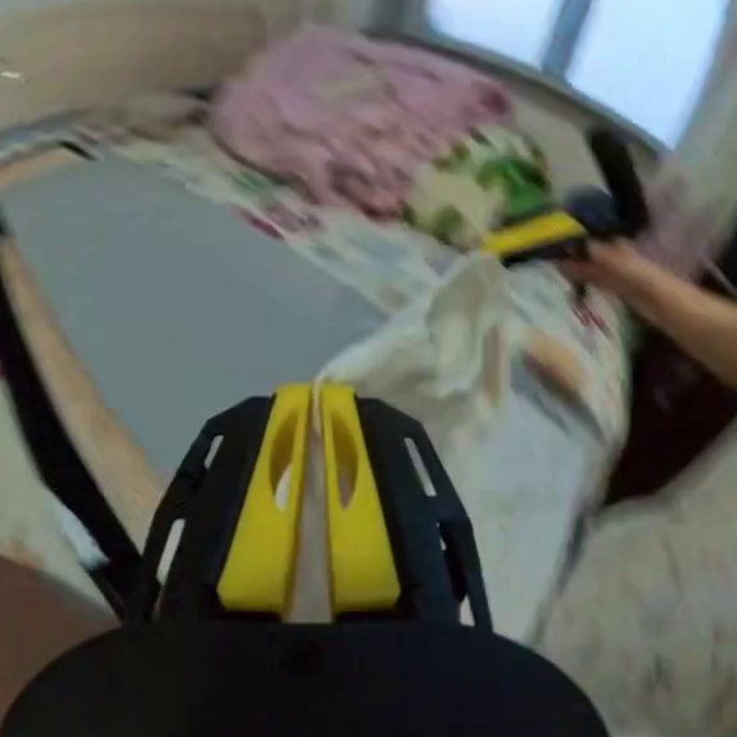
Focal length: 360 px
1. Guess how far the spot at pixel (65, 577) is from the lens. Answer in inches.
around 11.1 in
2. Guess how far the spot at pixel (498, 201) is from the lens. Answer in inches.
around 45.3 in
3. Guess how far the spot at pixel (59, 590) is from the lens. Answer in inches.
around 10.6 in
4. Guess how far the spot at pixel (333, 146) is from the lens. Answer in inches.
around 43.8 in
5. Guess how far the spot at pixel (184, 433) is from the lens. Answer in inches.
around 18.3 in
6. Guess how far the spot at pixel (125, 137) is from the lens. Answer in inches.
around 47.7 in
